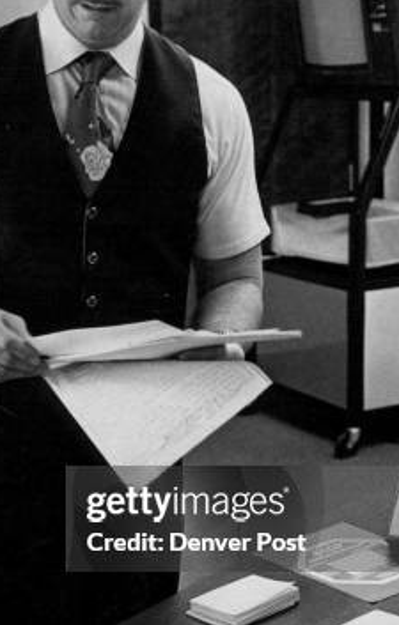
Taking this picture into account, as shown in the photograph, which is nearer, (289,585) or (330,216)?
(289,585)

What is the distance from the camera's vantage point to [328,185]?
405 centimetres

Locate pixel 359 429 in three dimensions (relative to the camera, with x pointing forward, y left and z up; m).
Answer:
(3.54, -0.46, -0.33)

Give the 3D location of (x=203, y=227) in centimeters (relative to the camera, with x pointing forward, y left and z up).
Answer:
(149, 0, 10)

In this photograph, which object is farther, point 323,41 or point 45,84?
point 323,41

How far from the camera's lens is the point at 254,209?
1.51m

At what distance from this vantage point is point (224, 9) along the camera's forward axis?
382 cm

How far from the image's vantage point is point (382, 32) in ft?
11.2

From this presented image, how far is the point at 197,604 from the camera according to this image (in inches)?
52.8

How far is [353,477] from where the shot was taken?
3.30 meters

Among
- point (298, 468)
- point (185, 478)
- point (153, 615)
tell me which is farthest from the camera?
point (298, 468)

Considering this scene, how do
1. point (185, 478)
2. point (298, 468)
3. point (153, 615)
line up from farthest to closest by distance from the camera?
point (298, 468) > point (185, 478) > point (153, 615)

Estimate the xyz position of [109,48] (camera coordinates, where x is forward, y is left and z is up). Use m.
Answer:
(1.42, 0.10, 0.30)

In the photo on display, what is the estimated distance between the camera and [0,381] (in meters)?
1.36

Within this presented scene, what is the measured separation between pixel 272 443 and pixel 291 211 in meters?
0.71

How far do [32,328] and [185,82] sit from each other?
0.34 metres

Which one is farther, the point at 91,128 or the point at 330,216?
the point at 330,216

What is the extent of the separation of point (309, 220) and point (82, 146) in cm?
237

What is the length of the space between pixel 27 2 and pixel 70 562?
153cm

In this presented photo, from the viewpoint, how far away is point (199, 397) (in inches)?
44.8

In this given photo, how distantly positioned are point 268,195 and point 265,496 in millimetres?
2227

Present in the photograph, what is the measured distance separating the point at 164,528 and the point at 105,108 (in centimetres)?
52

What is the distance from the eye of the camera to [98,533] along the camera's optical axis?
4.82 ft
